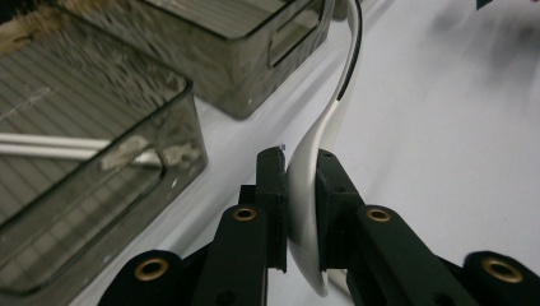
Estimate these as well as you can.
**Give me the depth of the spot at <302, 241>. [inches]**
From the lens, the spot at <302, 241> is about 3.2 inches away.

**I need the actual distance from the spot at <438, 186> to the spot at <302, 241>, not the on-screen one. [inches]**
A string stretched from the spot at <438, 186> to the spot at <302, 241> would measure 6.6 inches.

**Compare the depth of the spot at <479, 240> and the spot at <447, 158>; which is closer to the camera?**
In the comparison between the spot at <479, 240> and the spot at <447, 158>, the closer to the camera is the spot at <479, 240>.

